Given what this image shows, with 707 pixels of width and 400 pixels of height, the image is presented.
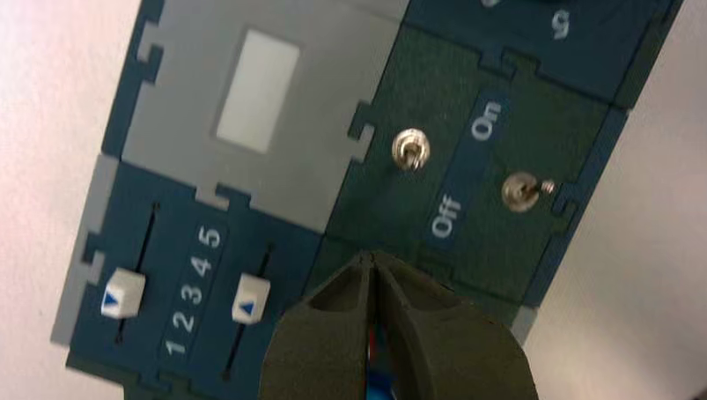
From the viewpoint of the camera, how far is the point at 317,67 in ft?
0.545

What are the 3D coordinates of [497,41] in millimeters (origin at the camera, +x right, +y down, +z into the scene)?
(62, -68, 164)

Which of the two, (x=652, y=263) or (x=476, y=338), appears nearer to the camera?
(x=476, y=338)

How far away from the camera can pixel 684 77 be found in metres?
0.170

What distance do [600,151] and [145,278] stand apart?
21.7cm

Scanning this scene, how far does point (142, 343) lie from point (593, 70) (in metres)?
0.243

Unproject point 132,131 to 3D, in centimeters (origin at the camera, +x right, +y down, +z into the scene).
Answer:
(-10.0, -3.1, 16.9)

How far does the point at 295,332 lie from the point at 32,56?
7.24 inches

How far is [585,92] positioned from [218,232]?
0.574 feet

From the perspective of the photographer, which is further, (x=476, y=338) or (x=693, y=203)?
(x=693, y=203)

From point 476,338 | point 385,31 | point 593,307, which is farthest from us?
point 593,307

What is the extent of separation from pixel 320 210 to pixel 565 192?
0.366ft

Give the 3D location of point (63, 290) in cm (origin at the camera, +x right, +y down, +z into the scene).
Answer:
(-13.9, 4.3, 17.9)

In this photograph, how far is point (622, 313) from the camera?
0.186 metres

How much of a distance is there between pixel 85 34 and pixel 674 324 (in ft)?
1.008

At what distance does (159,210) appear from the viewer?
0.571 ft

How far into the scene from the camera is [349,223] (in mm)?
175

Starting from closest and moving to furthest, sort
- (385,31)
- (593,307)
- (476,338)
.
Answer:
(476,338) → (385,31) → (593,307)

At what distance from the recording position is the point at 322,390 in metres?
0.069

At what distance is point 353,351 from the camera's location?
0.238 feet

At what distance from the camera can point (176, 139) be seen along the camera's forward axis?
0.170 metres

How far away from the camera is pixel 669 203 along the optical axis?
0.178m
